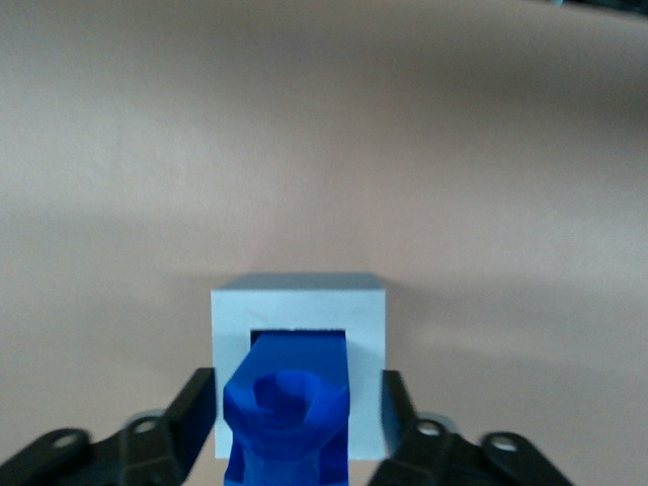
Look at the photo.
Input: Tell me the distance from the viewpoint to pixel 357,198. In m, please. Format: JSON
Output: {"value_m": 0.281}
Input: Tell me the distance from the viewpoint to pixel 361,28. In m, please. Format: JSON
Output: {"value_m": 0.276}
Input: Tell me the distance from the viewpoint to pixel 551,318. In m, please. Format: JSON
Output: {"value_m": 0.284}
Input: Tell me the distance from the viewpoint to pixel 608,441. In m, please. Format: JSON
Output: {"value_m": 0.287}
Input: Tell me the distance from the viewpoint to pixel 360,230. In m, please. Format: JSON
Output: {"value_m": 0.282}
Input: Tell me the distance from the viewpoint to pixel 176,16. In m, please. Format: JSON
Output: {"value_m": 0.276}
